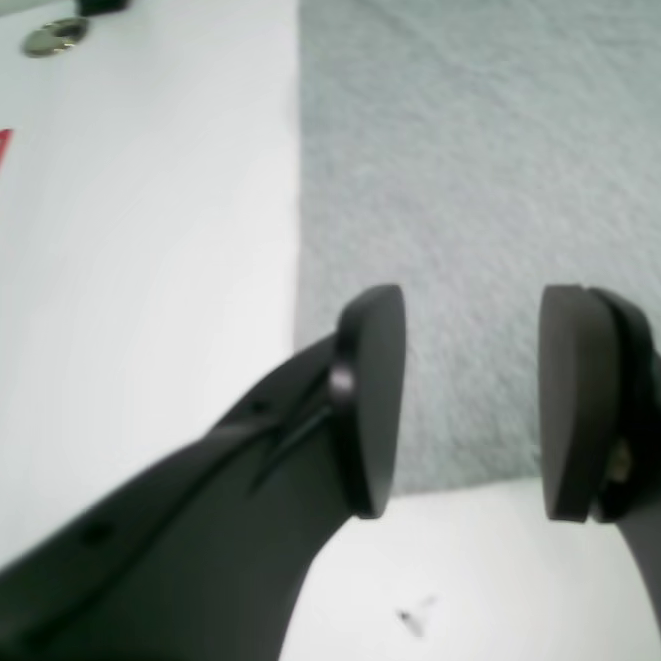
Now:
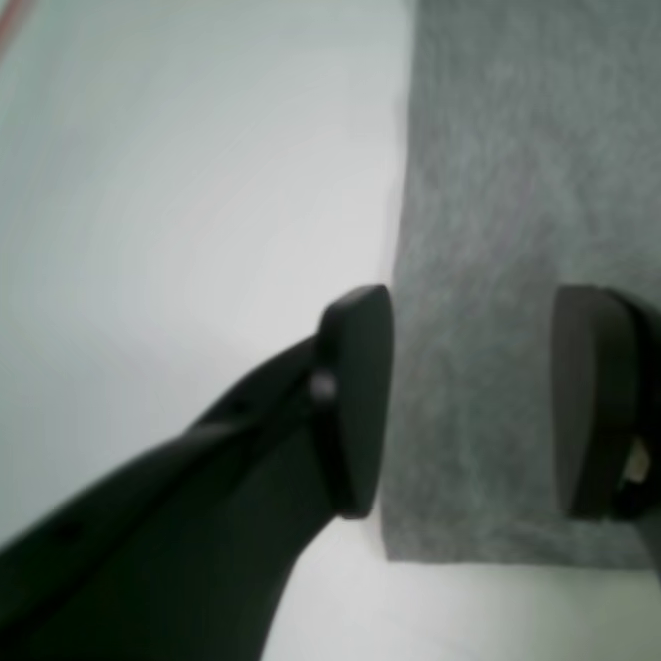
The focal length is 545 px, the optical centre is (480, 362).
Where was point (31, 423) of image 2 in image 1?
[28, 466]
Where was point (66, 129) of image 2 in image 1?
[42, 256]
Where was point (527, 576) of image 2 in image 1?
[403, 501]
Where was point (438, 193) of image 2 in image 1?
[327, 260]
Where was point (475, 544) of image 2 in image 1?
hidden
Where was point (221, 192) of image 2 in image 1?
[166, 283]
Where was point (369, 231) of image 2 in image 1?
[278, 293]
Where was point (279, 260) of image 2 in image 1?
[213, 322]
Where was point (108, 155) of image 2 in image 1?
[77, 270]
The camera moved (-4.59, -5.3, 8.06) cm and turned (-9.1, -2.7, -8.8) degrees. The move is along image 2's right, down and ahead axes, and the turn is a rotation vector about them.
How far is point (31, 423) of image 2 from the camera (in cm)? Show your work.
In image 1: (28, 466)
Lens distortion: small
Corrected for the turn = (28, 466) rotated by (9.1, 2.7, 8.8) degrees = (69, 311)
Shift in y = 311 - 423 = -112 px
Pixels from centre = 311 - 362 = -51 px
Depth = (focal length * move down - pixels from centre * move ahead) / shift = (545 * (-5.3) - (-51) * 8.06) / (-112) = (-2888.5 - (-411.06)) / (-112) = -2477.44 / (-112) = 22.1 cm
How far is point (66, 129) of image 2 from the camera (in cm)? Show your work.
In image 1: (42, 256)
Lens distortion: small
Corrected for the turn = (42, 256) rotated by (9.1, 2.7, 8.8) degrees = (89, 102)
Shift in y = 102 - 129 = -27 px
Pixels from centre = 102 - 362 = -260 px
Depth = (focal length * move down - pixels from centre * move ahead) / shift = (545 * (-5.3) - (-260) * 8.06) / (-27) = (-2888.5 - (-2095.6)) / (-27) = -792.9 / (-27) = 29.4 cm
